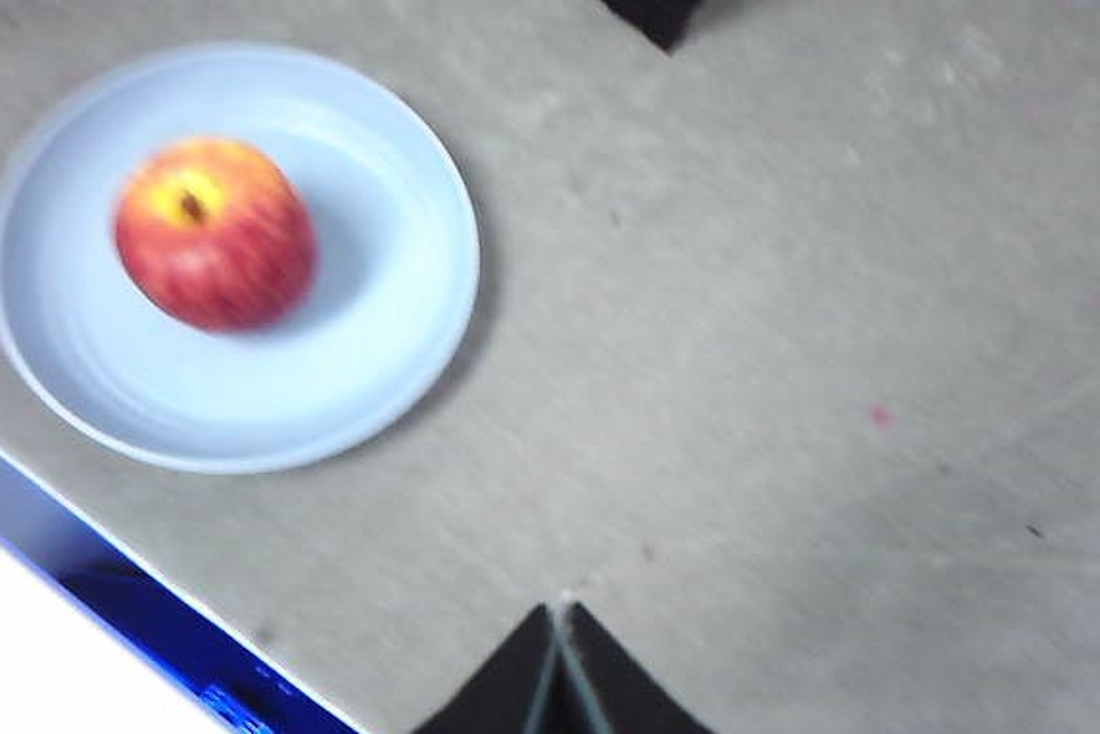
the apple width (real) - 0.069 metres
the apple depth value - 0.318 metres
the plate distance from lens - 0.368 metres
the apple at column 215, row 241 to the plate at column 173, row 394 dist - 0.082 metres
